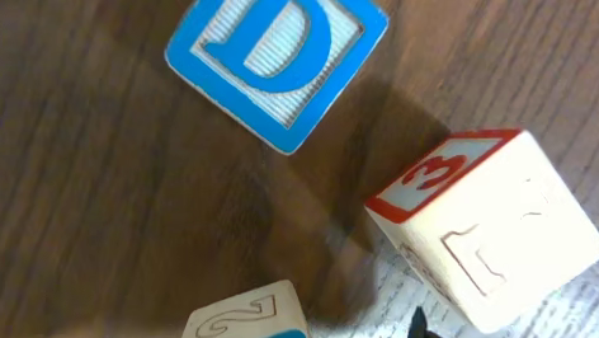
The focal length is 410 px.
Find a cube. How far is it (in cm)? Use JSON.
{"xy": [480, 216], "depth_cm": 8.0}
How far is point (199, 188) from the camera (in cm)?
11.0
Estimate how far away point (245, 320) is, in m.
0.10
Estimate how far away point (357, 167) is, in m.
0.11
